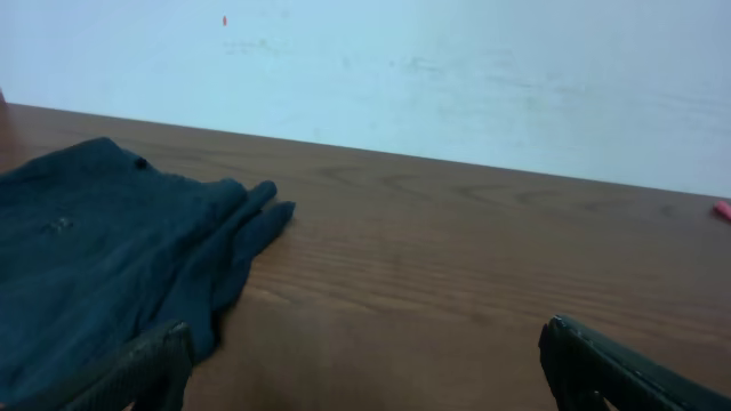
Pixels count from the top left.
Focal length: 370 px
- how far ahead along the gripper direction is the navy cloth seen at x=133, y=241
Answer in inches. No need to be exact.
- 7 inches.
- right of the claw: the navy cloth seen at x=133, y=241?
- No.
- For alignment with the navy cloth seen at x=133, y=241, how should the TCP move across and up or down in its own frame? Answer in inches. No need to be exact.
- 8 inches to the left and 3 inches down.
